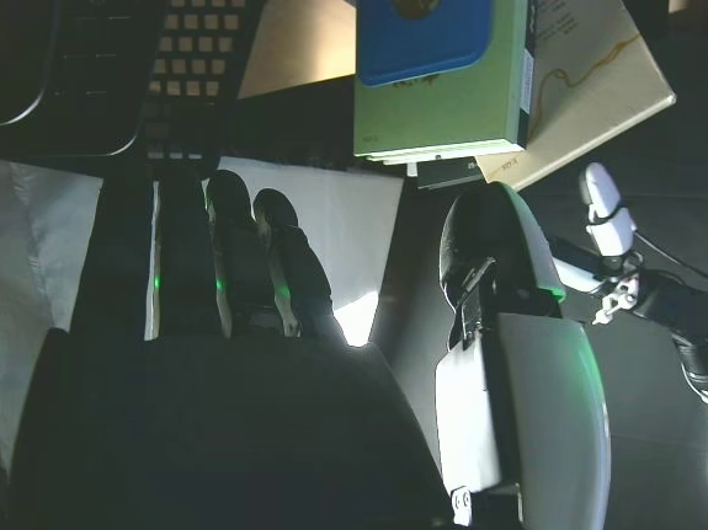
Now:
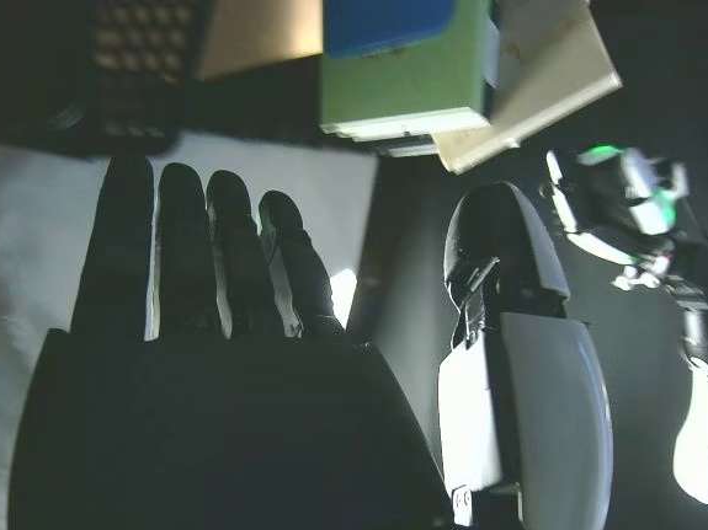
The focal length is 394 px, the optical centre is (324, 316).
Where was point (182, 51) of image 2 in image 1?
[221, 77]
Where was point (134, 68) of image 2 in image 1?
[176, 93]
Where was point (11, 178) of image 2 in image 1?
[57, 199]
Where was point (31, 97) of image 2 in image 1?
[88, 126]
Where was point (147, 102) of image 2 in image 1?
[187, 127]
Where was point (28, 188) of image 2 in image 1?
[73, 209]
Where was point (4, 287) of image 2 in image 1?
[46, 303]
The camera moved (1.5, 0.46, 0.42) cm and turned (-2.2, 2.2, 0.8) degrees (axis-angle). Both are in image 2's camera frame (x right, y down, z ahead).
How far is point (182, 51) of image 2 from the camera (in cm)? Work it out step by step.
In image 1: (221, 77)
Lens distortion: too large to triangulate
Estimated depth ≈ 31.0 cm
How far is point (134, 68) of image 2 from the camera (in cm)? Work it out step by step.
In image 1: (176, 93)
Lens distortion: too large to triangulate
Estimated depth ≈ 30.9 cm
